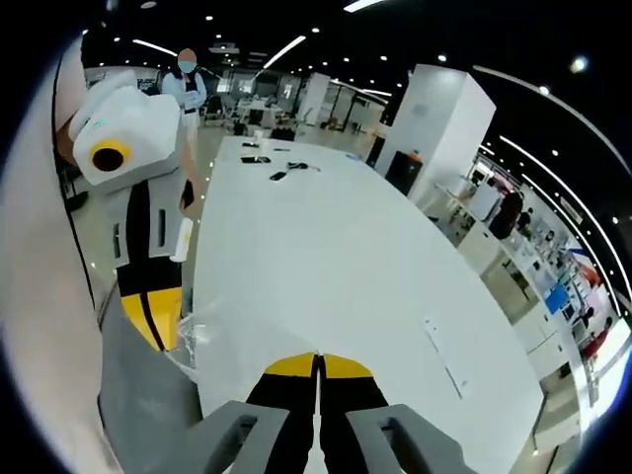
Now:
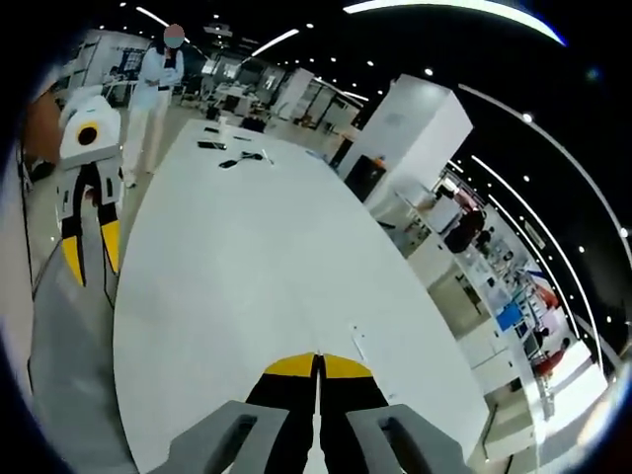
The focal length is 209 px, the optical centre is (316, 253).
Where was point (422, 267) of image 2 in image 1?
[472, 256]
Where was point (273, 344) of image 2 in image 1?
[358, 345]
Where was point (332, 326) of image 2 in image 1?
[407, 322]
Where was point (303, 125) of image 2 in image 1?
[330, 129]
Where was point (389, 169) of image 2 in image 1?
[425, 162]
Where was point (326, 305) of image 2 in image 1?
[399, 303]
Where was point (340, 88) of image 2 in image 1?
[359, 87]
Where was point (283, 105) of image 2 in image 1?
[308, 111]
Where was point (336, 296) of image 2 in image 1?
[406, 293]
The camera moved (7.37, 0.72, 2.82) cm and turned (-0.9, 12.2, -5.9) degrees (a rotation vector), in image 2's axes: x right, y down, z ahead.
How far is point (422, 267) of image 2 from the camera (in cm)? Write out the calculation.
Match in image 1: (472, 256)
Lens distortion: too large to triangulate
Depth by eye ≈ 260.0 cm
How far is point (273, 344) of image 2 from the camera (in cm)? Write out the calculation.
Match in image 1: (358, 345)
Lens distortion: too large to triangulate
Depth by eye ≈ 41.5 cm
